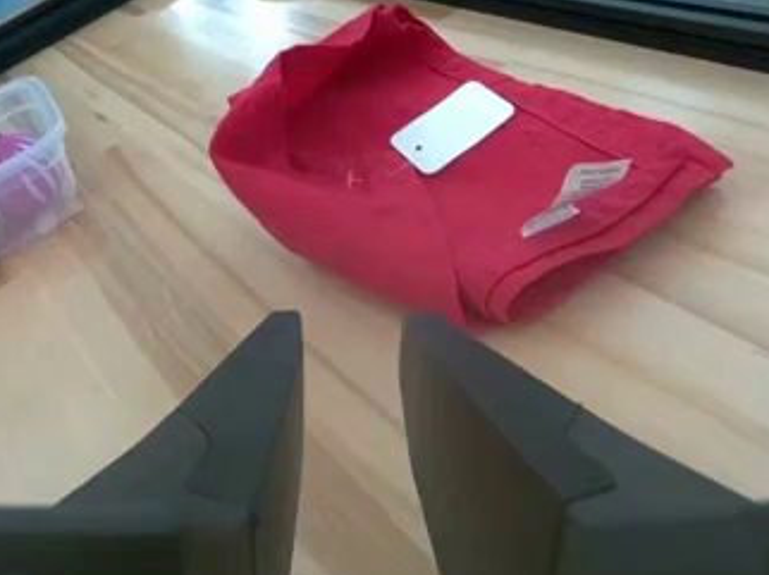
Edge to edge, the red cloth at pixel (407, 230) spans 164 mm.
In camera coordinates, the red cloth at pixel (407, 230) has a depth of 291 mm.
